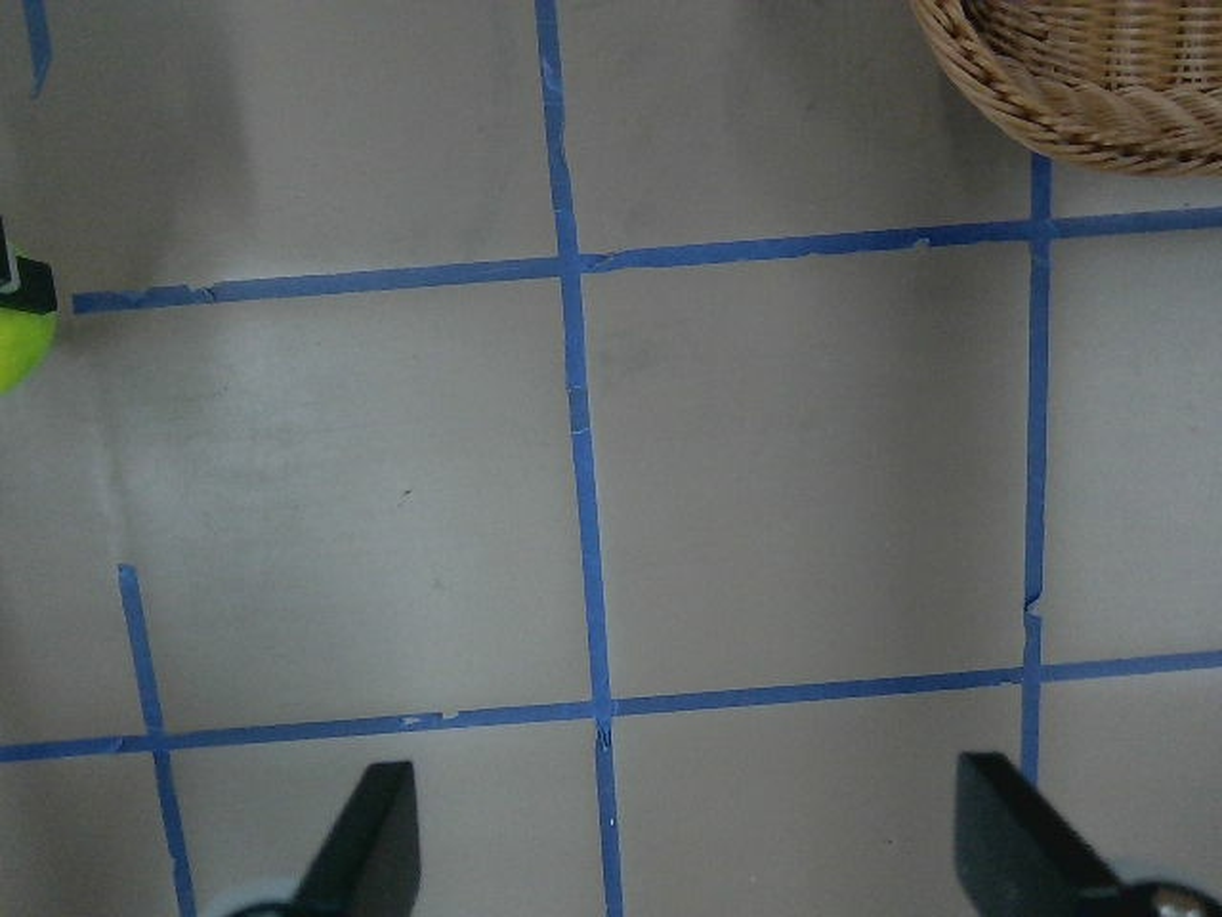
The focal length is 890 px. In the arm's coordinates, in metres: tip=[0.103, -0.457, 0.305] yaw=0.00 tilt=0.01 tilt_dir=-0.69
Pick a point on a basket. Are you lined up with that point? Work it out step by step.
Basket: at (1100, 85)
Spot straight below the gripper: (632, 498)
Offset right in the picture ≈ 0.226 m
Offset up in the picture ≈ 0.196 m
Picture right, in the arm's axes = (cos(yaw), sin(yaw)) = (cos(0.00), sin(0.00)) = (1.000, 0.000)
Picture up, in the arm's axes = (-sin(yaw), cos(yaw)) = (0.000, 1.000)
Move = offset right × picture right + offset up × picture up = 0.226 × (1.000, 0.000) + 0.196 × (0.000, 1.000) = (0.226, 0.196) m
New position = tip + move = (0.103, -0.457) + (0.226, 0.196) = (0.329, -0.261) m
Distance to move = √(0.226² + 0.196²) = 0.299 m
Lined up (within 0.02 m)? 0.299 ≥ 0.02, so no
